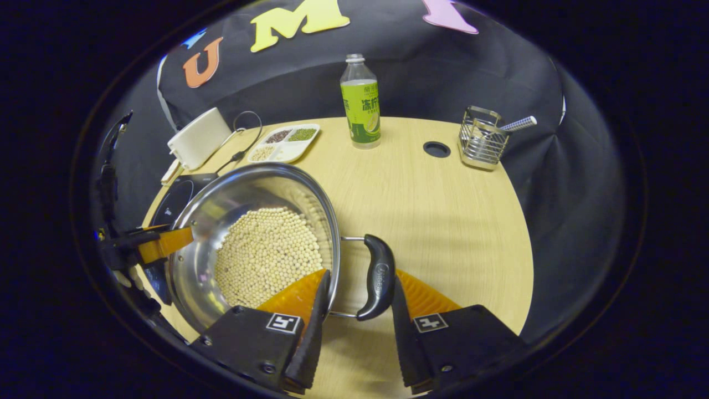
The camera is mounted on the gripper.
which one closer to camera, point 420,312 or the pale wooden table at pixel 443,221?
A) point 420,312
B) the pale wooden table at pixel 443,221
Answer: A) point 420,312
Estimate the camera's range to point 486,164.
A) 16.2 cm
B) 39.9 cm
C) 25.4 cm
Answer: C) 25.4 cm
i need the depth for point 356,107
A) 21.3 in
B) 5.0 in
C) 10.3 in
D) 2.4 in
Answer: C) 10.3 in
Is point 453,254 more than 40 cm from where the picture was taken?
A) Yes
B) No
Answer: B) No
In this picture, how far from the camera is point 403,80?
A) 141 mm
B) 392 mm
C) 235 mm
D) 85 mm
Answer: B) 392 mm
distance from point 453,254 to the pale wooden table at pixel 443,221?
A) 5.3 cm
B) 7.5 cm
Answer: A) 5.3 cm
